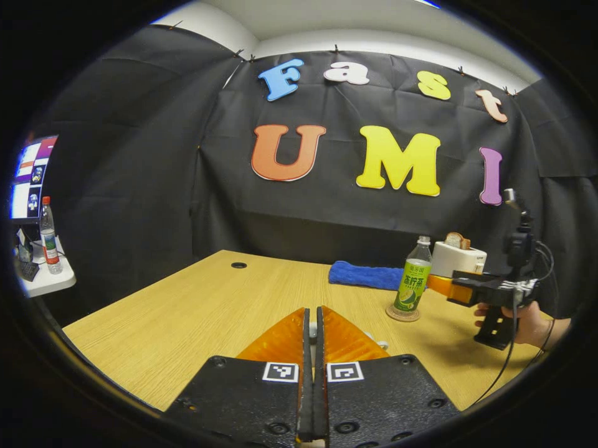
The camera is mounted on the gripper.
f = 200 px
### Give the depth of point <410, 274> relative to the camera.
approx. 35.5 centimetres

### For this image, determine the depth of point <398, 177>.
approx. 67.4 centimetres

### Which is nearest the camera out of point <423, 303> and point <240, 112>?
point <423, 303>

### What depth would a depth sensor at the camera report for point <209, 219>?
approx. 82.8 centimetres

### delta depth point <433, 239> vs point <268, 352>?
approx. 56.0 centimetres

### Determine the distance from point <410, 274> to point <433, 239>.
approx. 41.4 centimetres

